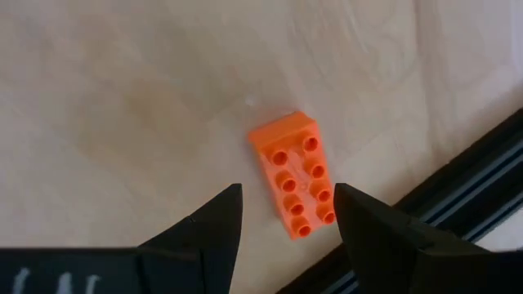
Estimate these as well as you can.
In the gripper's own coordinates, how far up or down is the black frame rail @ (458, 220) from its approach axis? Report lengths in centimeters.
6.8 down

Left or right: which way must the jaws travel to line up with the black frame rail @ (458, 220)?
right

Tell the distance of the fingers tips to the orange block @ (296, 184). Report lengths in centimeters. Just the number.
2.8

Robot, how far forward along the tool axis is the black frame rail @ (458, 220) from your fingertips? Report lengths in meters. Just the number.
0.074

